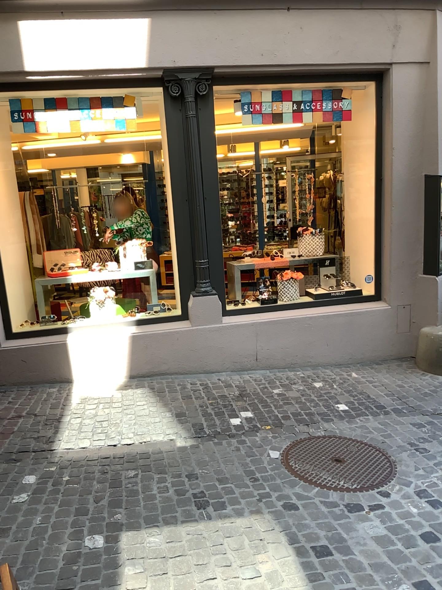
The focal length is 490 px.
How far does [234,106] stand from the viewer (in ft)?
15.4

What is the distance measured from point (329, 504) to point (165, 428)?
143 cm

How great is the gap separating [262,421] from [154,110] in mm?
2917

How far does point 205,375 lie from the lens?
4.76 meters

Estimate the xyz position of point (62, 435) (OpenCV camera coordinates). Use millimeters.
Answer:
(-1162, 1034, 3580)

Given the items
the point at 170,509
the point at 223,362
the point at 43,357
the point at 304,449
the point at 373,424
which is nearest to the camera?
the point at 170,509

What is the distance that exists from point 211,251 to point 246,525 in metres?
2.66

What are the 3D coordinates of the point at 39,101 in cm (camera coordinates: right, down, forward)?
(-158, -166, 426)

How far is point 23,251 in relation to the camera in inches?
192

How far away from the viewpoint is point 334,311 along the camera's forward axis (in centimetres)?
494

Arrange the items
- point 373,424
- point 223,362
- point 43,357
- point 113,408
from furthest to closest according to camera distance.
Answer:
point 223,362, point 43,357, point 113,408, point 373,424

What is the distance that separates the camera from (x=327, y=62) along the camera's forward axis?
4.40 metres

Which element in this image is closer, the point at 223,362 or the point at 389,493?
the point at 389,493

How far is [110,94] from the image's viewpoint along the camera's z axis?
4.33m

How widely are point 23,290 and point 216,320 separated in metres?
1.96

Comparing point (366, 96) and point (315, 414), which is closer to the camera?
point (315, 414)

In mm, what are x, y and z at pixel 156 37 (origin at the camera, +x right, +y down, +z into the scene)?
(-549, -2152, 4137)

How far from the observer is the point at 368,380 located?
181 inches

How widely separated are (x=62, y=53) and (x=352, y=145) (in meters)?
2.79

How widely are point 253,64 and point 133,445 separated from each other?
10.8 ft

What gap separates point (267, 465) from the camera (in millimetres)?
3143

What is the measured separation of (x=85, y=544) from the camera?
7.82ft

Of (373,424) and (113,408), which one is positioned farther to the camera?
(113,408)
